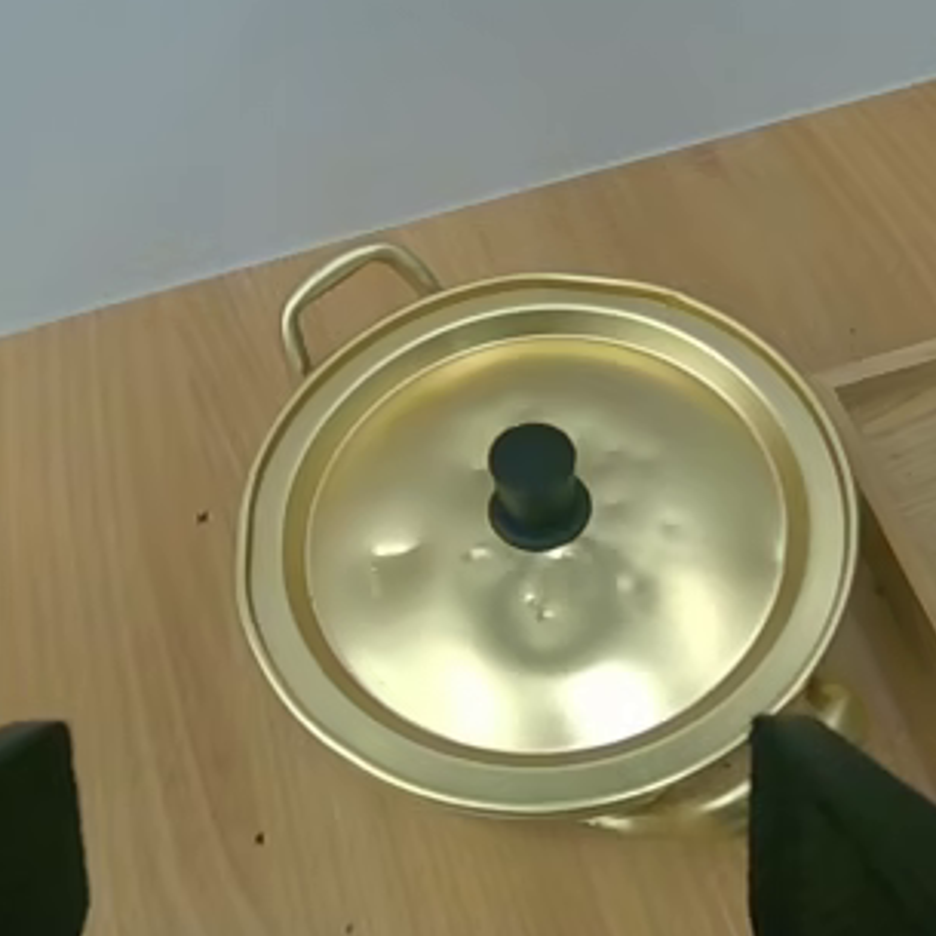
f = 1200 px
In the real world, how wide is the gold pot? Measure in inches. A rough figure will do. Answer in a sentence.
The estimated width of the gold pot is 7 inches.
